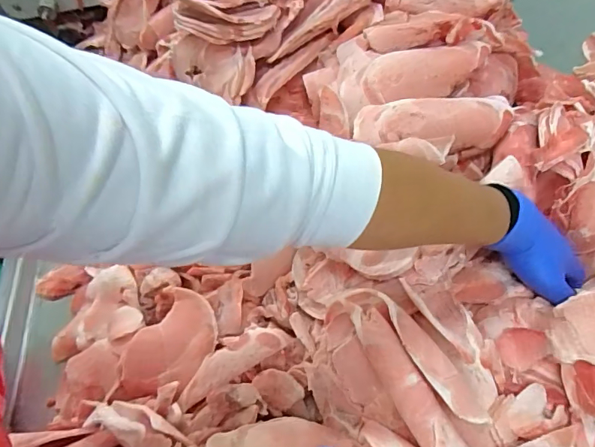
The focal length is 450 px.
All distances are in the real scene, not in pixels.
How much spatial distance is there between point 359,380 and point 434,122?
0.329 meters

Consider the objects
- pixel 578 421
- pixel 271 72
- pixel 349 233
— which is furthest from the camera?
pixel 271 72

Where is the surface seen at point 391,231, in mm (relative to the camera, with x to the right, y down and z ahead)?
(82, 7, 380)

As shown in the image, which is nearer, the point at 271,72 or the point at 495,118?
the point at 495,118

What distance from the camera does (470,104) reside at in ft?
1.883

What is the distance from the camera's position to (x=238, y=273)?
589mm

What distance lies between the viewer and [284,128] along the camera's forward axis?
1.040ft

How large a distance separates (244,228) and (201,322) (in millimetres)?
293

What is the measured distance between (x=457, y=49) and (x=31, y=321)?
27.74 inches

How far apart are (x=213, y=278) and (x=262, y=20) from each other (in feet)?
1.238

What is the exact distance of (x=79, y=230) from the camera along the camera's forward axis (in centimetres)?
25.0

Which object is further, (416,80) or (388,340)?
(416,80)

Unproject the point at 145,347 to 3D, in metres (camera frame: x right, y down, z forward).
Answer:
(-0.168, 0.141, 0.549)

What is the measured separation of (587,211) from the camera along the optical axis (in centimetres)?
50.3

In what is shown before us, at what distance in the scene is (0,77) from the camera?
0.207m

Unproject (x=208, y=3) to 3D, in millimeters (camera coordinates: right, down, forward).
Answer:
(-120, -310, 669)

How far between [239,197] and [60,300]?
20.68 inches

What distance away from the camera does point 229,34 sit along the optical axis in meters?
0.666

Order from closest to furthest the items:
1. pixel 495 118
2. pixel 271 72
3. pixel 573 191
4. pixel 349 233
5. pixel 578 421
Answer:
pixel 349 233 < pixel 578 421 < pixel 573 191 < pixel 495 118 < pixel 271 72

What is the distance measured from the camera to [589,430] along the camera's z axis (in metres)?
0.396

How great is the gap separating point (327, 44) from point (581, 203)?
436 mm

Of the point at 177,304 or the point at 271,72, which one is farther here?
the point at 271,72

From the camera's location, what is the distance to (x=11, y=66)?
0.212 metres
